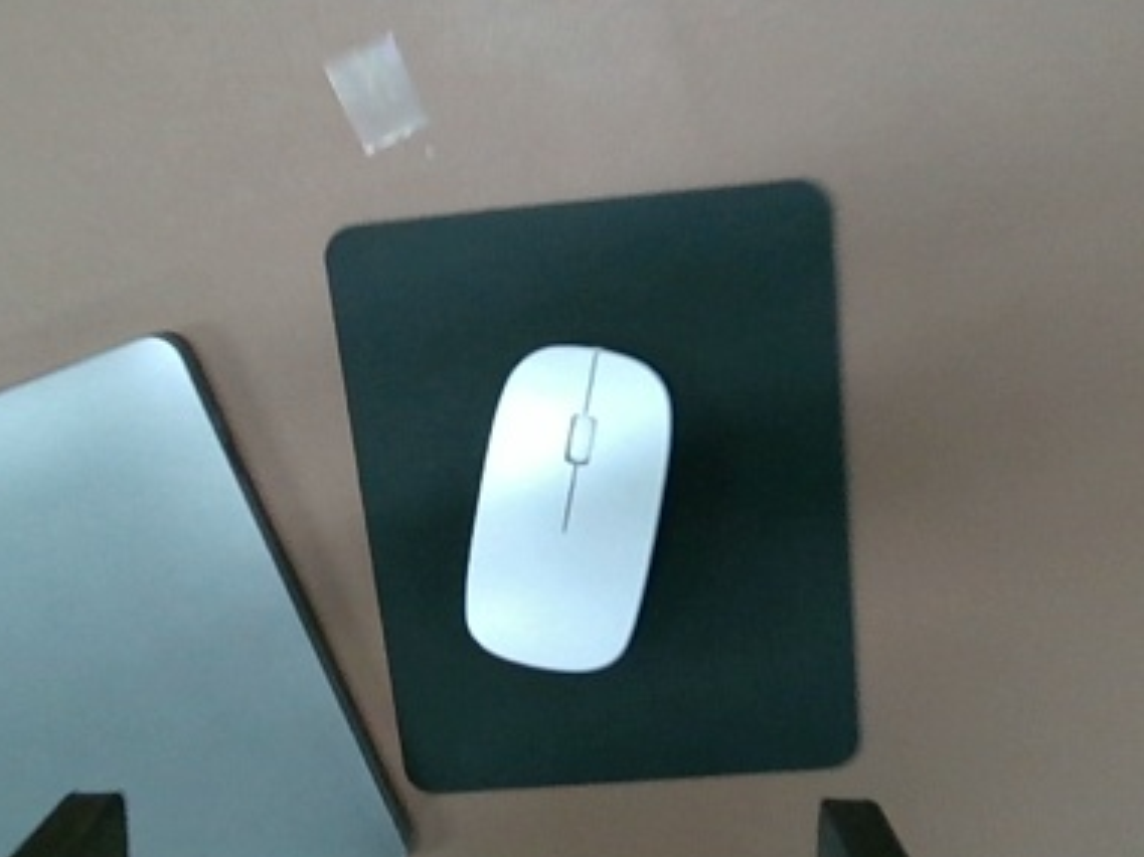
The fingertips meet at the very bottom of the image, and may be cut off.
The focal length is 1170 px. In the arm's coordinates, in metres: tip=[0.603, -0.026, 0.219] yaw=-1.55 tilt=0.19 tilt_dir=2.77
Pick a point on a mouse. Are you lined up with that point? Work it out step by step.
Mouse: pixel (584, 417)
Where the gripper would land: (566, 393)
Gap right in the image ~ 0.006 m
Gap up in the image ~ -0.008 m
Image right, in the arm's axes = (cos(yaw), sin(yaw)) = (cos(-1.55), sin(-1.55)) = (0.021, -1.000)
Image up, in the arm's axes = (-sin(yaw), cos(yaw)) = (1.000, 0.021)
Move = gap right * image right + gap up * image up = 0.006 * (0.021, -1.000) + (-0.008) * (1.000, 0.021) = (-0.008, -0.006) m
Goal = tip + move = (0.603, -0.026) + (-0.008, -0.006) = (0.595, -0.032) m
Length of the move = sqrt((-0.008)**2 + (-0.006)**2) = 0.010 m
Lined up (within 0.02 m)? 0.010 < 0.02, so yes
